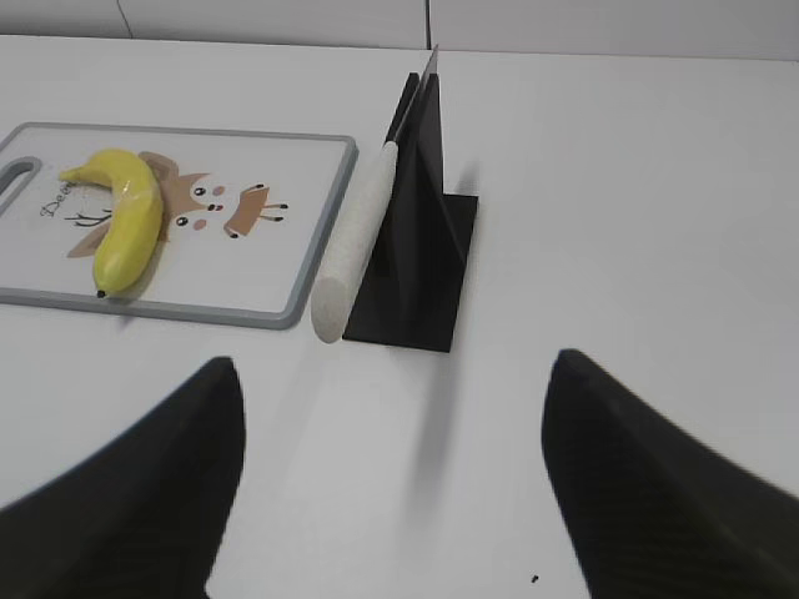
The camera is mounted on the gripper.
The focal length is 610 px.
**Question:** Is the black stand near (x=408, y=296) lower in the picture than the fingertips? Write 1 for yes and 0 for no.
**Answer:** 0

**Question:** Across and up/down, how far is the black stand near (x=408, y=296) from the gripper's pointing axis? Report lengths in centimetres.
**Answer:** 1.3 cm to the right, 10.8 cm down

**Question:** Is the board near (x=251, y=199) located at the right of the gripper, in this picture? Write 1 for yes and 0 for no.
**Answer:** 0

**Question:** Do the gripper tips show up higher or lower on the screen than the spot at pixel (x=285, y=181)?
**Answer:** lower

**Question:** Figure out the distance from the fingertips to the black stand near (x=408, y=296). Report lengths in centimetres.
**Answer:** 28.9 cm

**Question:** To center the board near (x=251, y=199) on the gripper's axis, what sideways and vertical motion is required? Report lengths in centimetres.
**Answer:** 11.9 cm to the left, 8.7 cm down

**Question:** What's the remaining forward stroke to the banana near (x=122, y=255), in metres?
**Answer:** 0.335 m

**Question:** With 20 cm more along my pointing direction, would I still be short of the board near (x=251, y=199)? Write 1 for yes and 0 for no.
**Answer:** 1

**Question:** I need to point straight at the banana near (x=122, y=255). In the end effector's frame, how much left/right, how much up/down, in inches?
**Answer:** 7.9 in to the left, 4.1 in down

